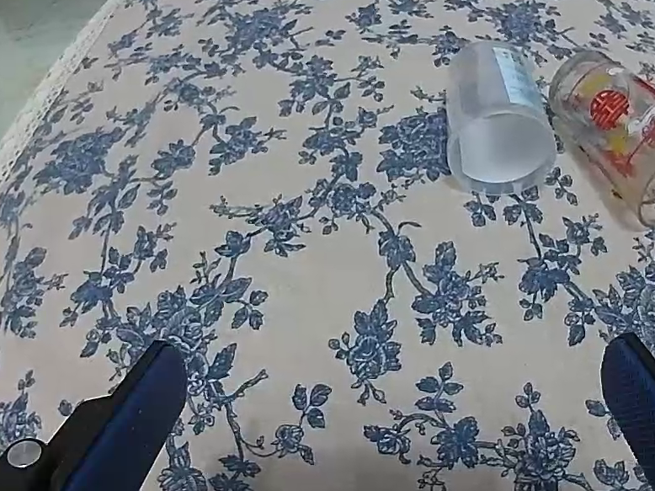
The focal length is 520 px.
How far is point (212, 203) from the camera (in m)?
0.281
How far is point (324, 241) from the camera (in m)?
0.264
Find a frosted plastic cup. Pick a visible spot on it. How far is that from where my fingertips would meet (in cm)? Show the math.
Where the fingertips would meet: pixel (394, 330), depth: about 13.1 cm
Frosted plastic cup: pixel (502, 142), depth: about 27.5 cm
Ahead = object depth - fingertip depth = 27.5 - 13.1 = 14.4 cm
Right of the fingertips: about 5.8 cm
Down from the fingertips: about -6.3 cm
Distance = sqrt(ahead^2 + right^2 + down^2) = sqrt(14.4^2 + 5.8^2 + (-6.3)^2) = 16.8 cm
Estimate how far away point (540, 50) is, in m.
0.398
